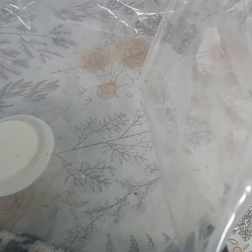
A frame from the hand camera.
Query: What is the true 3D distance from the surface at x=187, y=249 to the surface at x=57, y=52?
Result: 246 mm
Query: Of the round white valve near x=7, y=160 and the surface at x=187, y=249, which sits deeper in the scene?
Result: The round white valve near x=7, y=160
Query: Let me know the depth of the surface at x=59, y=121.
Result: 256 mm
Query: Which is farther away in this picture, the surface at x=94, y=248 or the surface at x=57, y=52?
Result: The surface at x=57, y=52
